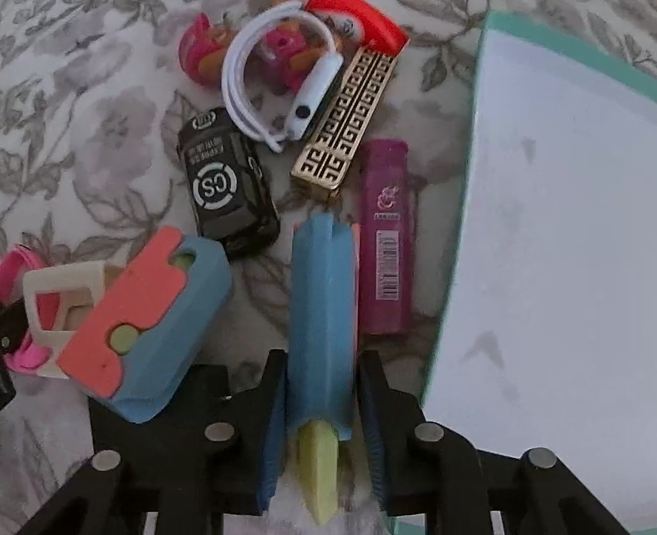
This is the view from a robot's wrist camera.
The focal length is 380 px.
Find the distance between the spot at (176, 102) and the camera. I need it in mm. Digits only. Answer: 178
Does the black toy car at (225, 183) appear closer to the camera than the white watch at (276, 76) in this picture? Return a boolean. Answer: True
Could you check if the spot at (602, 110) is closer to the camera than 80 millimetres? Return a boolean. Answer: False
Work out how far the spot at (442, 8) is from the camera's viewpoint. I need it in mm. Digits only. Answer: 186
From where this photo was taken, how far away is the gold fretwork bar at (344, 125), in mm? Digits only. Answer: 150
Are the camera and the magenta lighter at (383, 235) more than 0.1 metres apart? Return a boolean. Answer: True
